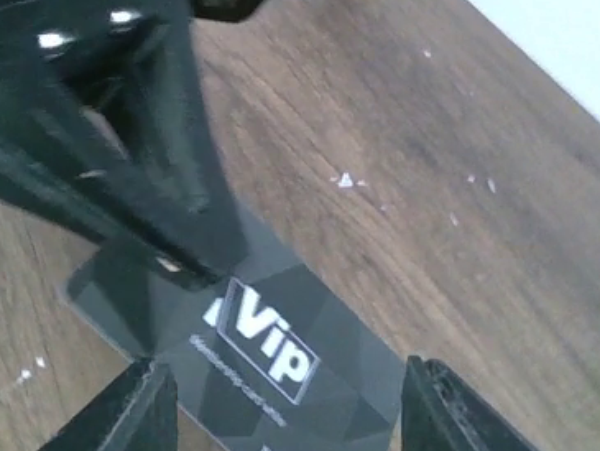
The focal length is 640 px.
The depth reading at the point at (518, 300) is 450 mm.
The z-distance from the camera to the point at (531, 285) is 466 mm.
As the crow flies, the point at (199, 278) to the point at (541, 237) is 417 mm.
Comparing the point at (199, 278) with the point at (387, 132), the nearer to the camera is the point at (199, 278).
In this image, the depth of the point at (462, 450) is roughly 69 mm.
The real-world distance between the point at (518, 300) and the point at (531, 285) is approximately 23 mm.
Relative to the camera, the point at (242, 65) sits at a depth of 514 mm.
